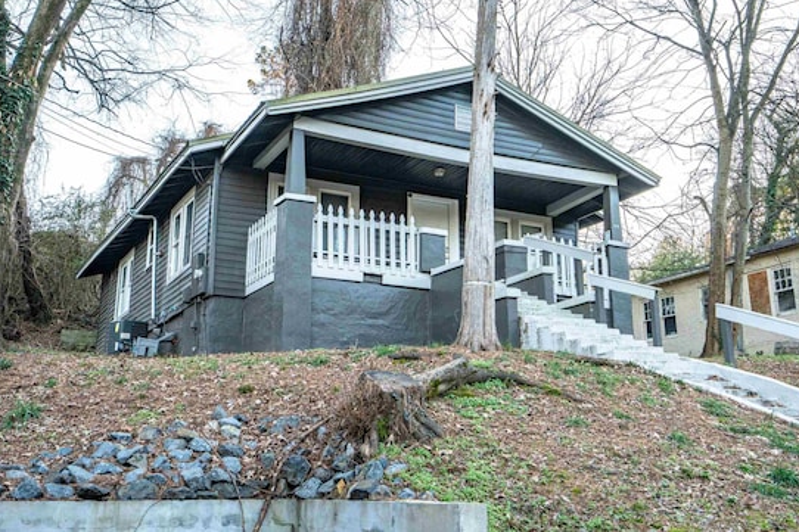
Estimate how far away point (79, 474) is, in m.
4.957
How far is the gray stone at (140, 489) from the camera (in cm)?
477.7
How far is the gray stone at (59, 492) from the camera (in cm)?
475.8
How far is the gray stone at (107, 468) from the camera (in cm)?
513.3
